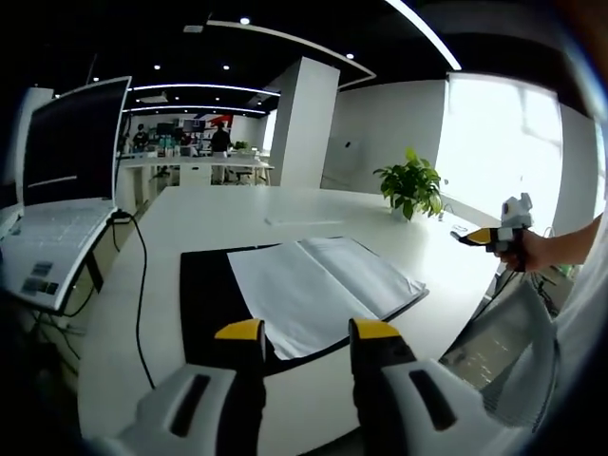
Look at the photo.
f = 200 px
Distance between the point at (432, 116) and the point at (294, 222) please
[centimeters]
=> 276.8 centimeters
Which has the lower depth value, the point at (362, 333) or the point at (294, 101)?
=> the point at (362, 333)
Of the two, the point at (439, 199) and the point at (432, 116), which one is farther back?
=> the point at (432, 116)
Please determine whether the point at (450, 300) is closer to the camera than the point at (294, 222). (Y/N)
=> Y
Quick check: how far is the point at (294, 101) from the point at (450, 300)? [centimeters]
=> 303.7 centimeters
